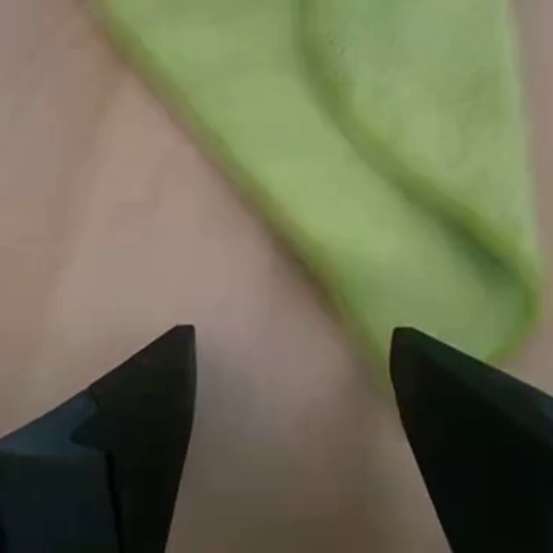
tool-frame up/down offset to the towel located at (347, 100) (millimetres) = up by 53
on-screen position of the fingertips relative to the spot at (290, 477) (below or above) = above
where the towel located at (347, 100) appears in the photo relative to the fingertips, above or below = above
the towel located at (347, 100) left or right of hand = right
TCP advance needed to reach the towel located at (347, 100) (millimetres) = 52
